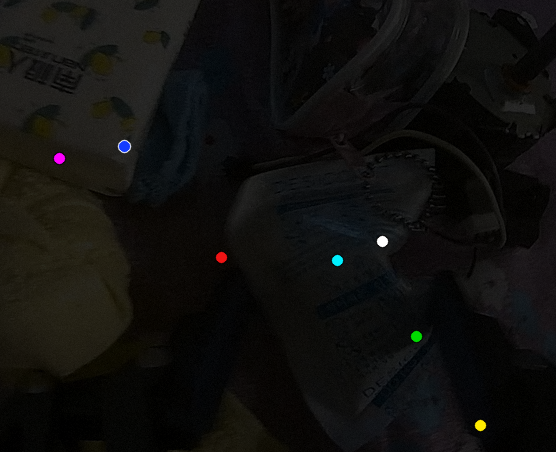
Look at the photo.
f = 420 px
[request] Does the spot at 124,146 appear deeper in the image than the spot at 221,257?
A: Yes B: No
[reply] B: No
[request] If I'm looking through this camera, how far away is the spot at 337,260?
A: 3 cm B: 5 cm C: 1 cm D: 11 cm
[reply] D: 11 cm
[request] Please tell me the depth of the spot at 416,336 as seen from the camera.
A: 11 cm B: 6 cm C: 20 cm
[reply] A: 11 cm
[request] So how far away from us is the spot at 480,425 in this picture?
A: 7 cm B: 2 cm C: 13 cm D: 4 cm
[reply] A: 7 cm
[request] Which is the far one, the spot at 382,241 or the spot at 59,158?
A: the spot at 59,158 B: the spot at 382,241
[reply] B: the spot at 382,241
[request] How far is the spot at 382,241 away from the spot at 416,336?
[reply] 3 cm
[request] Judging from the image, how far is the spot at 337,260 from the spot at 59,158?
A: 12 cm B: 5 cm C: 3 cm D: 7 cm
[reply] D: 7 cm
